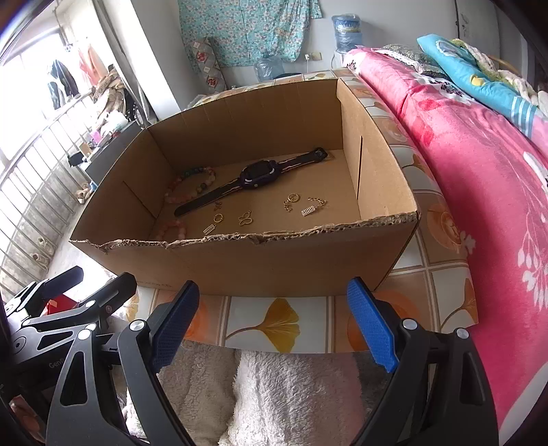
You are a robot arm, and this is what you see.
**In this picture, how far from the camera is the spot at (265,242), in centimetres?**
10.0cm.

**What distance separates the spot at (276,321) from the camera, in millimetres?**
175mm.

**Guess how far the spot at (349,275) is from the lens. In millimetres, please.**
133mm.

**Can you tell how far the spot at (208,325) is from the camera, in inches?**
7.3in.

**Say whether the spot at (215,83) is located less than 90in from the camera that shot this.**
Yes.

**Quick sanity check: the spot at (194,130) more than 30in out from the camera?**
No.

